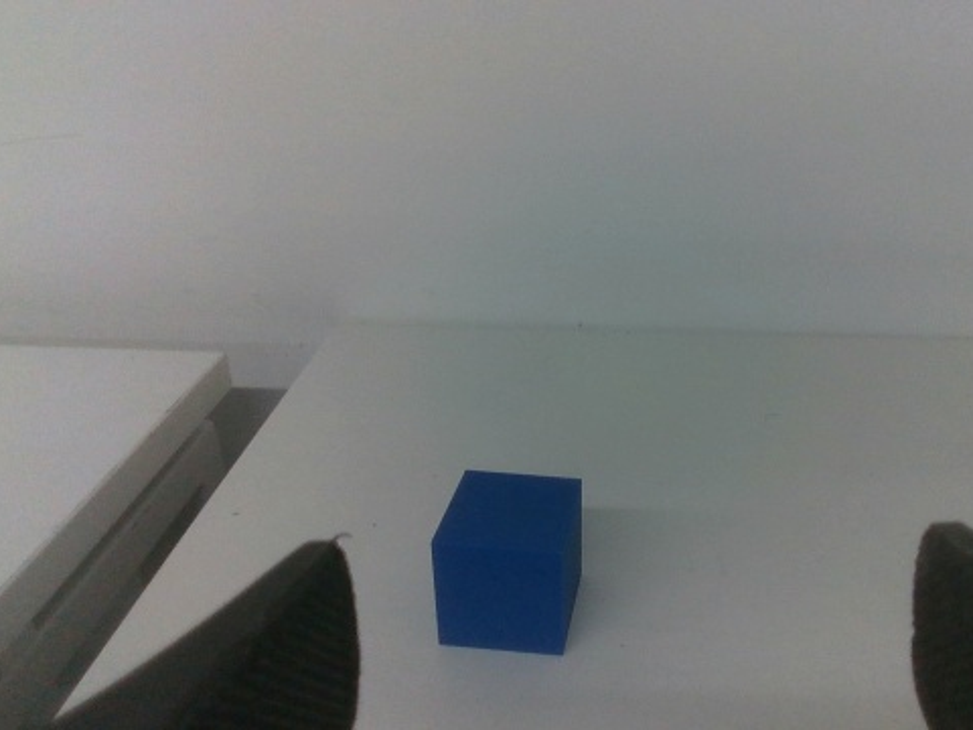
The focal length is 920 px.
fingertips to the blue cube along approach axis: 196 mm
the blue cube lateral offset: 41 mm to the left
